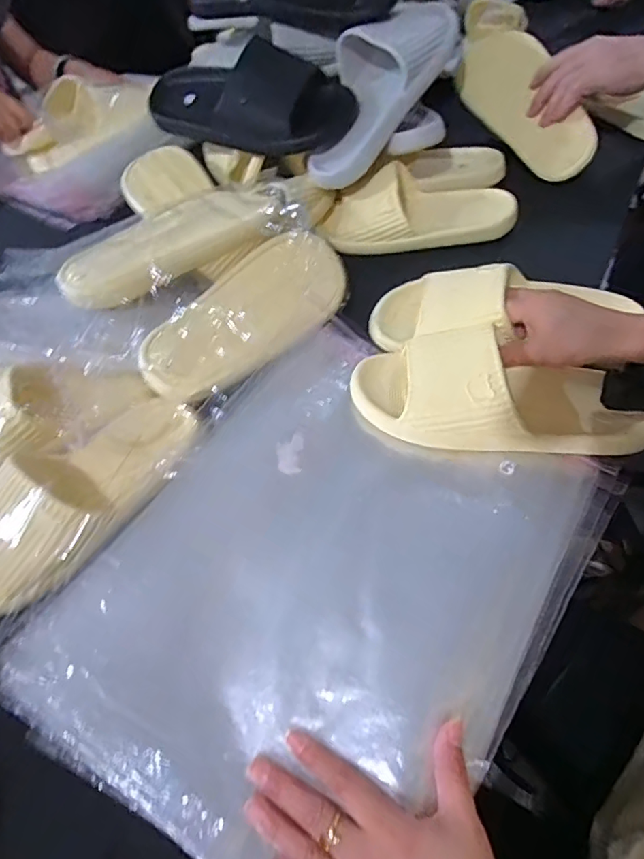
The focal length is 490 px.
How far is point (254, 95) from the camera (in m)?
0.585
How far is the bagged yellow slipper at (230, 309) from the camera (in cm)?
50.9
